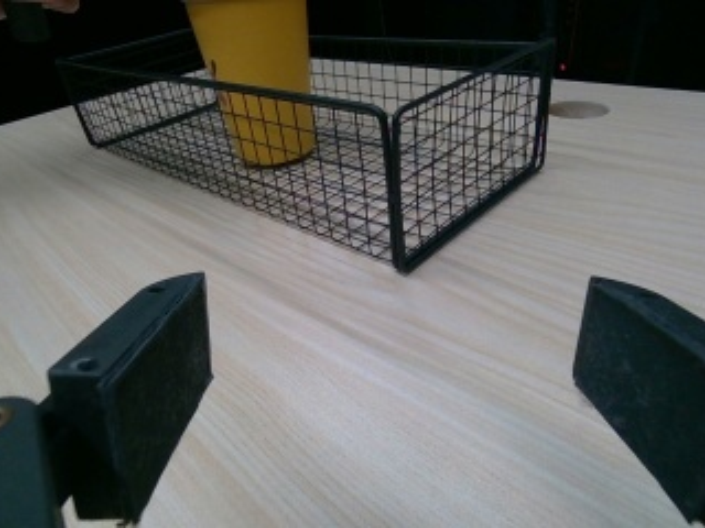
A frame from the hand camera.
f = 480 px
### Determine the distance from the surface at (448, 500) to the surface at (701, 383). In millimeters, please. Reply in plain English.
They're about 89 mm apart.

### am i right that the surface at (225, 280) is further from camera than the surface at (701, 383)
Yep.

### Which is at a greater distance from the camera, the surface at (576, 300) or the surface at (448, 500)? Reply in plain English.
The surface at (576, 300) is deeper.

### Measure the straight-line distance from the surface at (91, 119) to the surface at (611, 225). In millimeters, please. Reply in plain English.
roughly 487 mm

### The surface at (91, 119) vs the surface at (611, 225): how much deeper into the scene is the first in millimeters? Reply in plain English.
Something like 244 mm.

